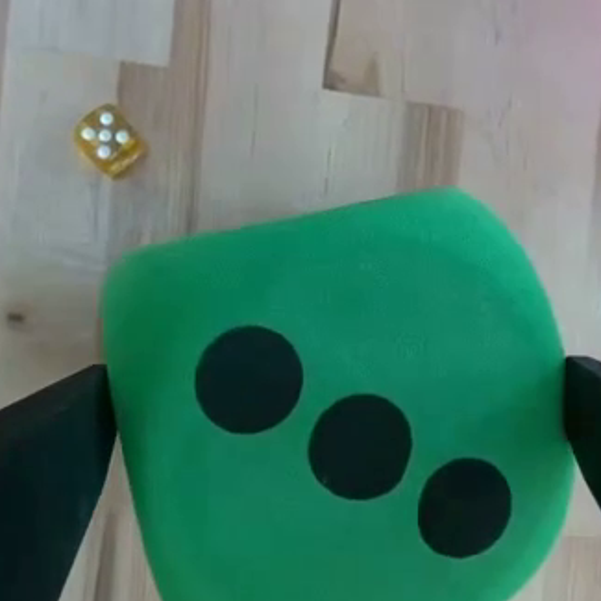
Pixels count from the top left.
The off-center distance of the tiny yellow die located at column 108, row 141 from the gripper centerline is 5.9 centimeters left.
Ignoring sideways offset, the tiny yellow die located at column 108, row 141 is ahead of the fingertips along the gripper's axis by 6.4 centimeters.
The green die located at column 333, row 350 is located 1.2 centimeters from the end effector's fingertips.
